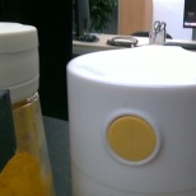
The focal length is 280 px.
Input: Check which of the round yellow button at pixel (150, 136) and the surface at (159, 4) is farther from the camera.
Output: the surface at (159, 4)
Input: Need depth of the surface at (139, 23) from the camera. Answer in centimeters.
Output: 367.1 centimetres
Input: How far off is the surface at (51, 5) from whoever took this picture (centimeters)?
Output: 144.0 centimetres
